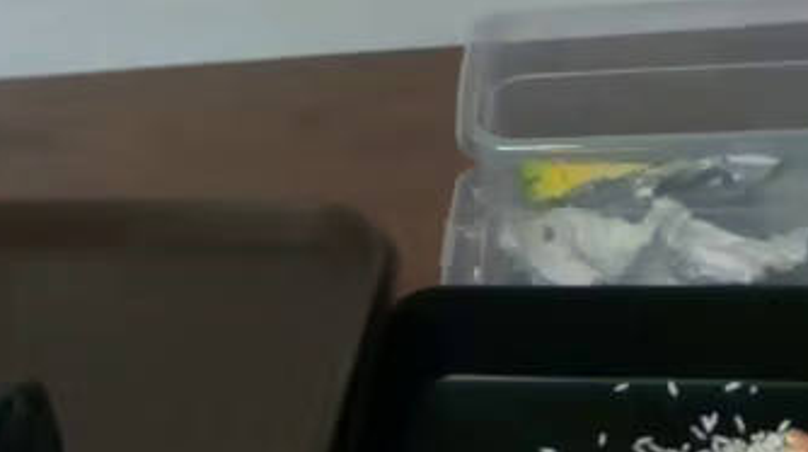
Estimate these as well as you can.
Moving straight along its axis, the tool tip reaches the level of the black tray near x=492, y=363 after 0.181 meters.
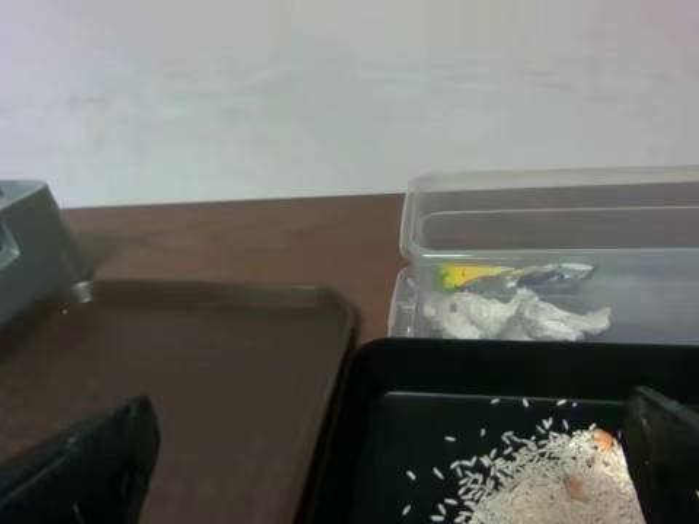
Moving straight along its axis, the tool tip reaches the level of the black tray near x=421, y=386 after 0.180 meters.
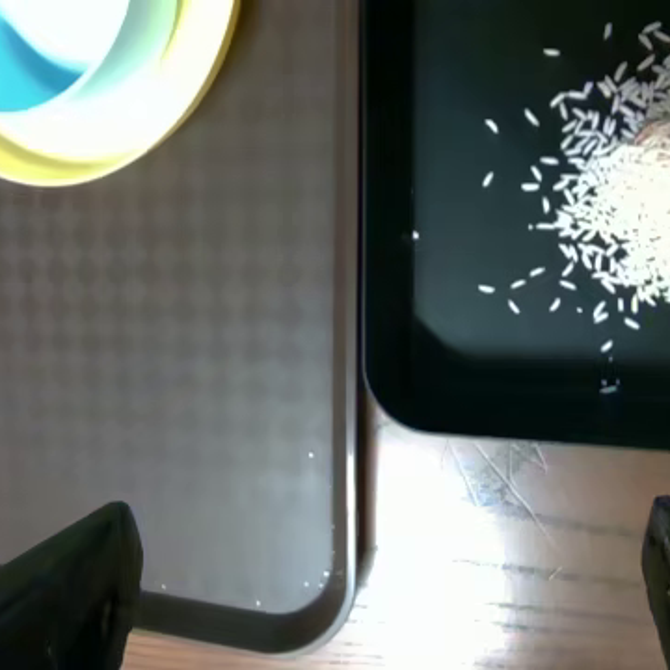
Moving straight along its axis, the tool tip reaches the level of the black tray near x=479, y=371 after 0.151 meters.
